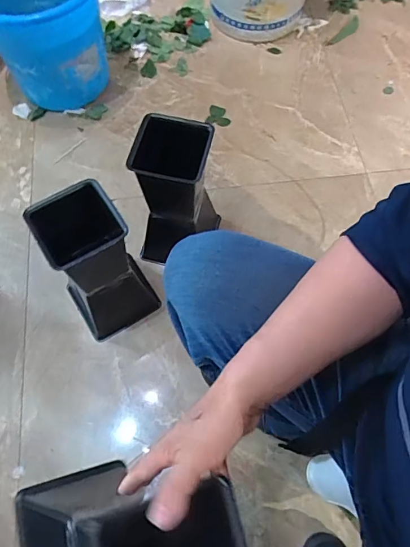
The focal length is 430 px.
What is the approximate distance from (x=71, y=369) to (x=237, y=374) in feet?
1.811

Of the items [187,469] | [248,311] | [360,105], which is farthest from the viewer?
[360,105]

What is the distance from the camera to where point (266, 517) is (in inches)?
28.31

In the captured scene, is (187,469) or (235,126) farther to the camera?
(235,126)

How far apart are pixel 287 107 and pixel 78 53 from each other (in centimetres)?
51.7

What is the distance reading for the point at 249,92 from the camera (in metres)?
1.104

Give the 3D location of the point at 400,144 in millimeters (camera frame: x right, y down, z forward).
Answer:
(482, -318, 1047)

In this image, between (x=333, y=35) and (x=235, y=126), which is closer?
(x=235, y=126)

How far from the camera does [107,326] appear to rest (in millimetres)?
832

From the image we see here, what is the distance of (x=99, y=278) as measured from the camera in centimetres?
80.8

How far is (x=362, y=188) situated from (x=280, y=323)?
72.5 cm

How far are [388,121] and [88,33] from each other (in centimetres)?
75.0

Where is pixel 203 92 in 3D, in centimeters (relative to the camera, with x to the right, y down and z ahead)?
(-0.4, -46.6, 109.7)

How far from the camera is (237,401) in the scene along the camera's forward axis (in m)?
0.352

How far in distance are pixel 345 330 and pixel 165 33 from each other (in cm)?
109.5

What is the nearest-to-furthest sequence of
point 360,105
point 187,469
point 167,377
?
point 187,469
point 167,377
point 360,105

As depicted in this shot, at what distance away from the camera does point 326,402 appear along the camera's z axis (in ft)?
1.469

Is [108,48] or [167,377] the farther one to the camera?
[108,48]

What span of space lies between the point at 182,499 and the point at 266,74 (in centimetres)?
110.3

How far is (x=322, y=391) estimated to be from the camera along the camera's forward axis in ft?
1.480

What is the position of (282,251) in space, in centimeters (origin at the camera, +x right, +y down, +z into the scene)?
(8.3, -2.4, 45.7)

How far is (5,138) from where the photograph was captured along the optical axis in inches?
41.20

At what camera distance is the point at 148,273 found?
3.017 ft
